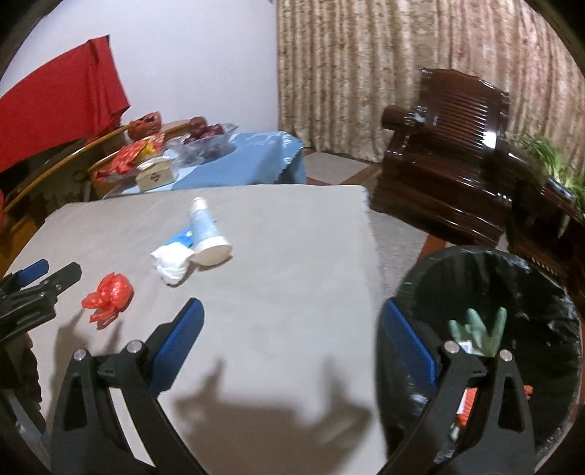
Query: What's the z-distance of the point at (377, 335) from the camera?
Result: 20.9cm.
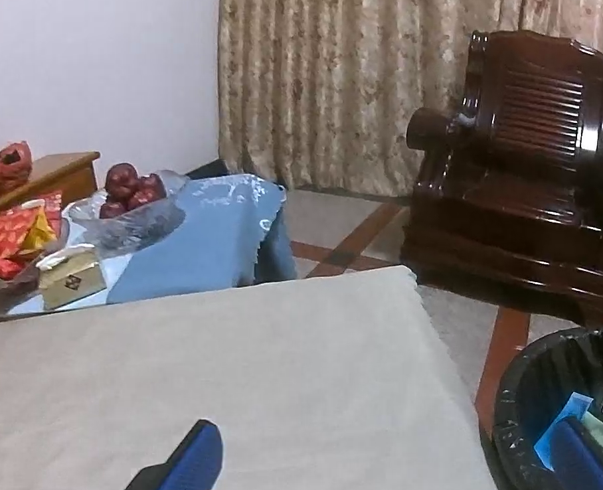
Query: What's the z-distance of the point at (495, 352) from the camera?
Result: 108.2cm.
